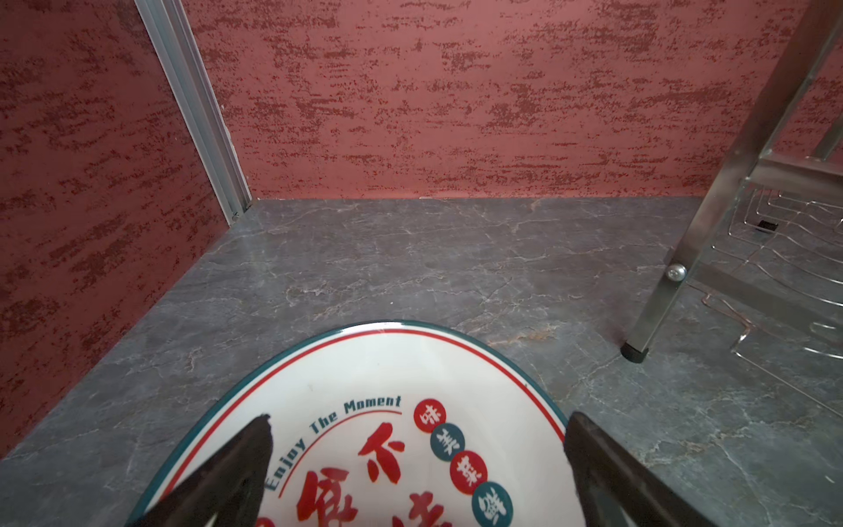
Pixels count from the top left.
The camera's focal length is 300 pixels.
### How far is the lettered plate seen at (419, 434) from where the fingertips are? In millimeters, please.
79 mm.

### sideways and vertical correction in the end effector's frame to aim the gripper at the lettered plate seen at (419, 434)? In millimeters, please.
Right: 1 mm, down: 66 mm.

